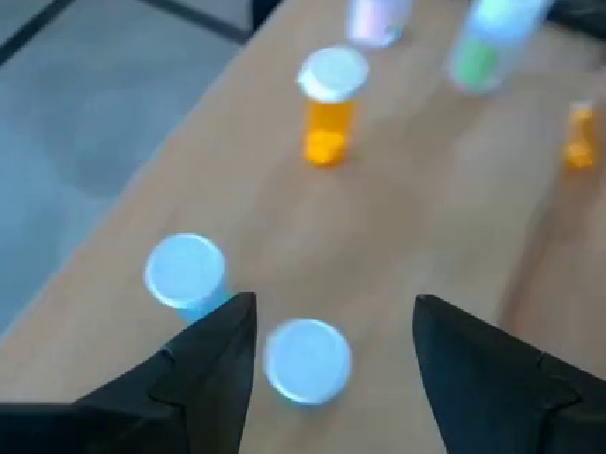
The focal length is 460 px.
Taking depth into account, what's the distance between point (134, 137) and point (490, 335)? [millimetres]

1473 millimetres.

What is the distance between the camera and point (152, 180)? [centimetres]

24.4 centimetres.

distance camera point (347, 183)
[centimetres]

24.6 centimetres.

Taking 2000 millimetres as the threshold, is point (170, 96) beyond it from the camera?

No.

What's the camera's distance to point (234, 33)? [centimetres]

159.9 centimetres.

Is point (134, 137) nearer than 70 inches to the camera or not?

Yes.

